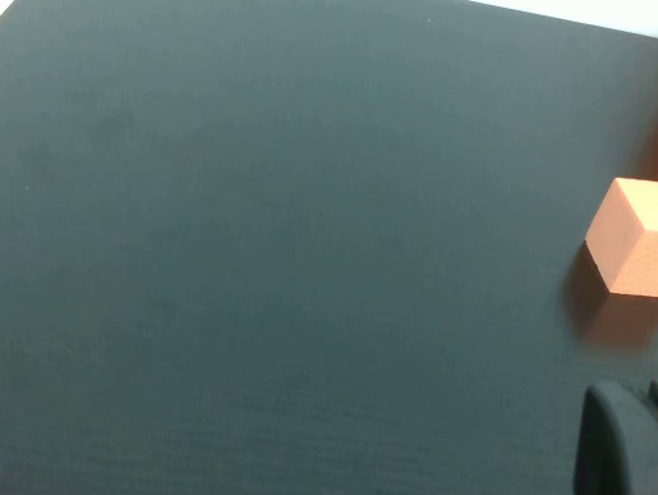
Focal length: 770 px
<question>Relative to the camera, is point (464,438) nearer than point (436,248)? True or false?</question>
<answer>True.</answer>
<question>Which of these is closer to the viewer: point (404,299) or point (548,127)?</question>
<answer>point (404,299)</answer>
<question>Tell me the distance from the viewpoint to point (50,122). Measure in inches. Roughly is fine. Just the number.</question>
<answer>14</answer>
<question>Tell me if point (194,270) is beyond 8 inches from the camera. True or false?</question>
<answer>True.</answer>
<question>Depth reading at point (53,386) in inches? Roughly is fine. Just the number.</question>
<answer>10</answer>
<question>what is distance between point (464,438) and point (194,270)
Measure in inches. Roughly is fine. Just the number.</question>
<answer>5</answer>
